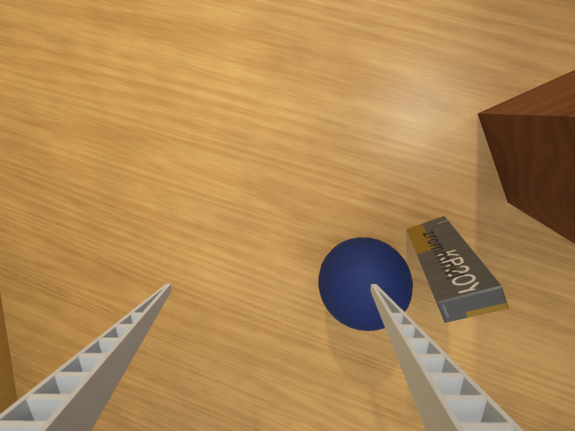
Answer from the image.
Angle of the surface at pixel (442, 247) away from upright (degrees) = 0
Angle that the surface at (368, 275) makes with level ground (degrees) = 38
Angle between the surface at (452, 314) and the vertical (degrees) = 90
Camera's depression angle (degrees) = 67
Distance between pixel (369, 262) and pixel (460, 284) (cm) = 5
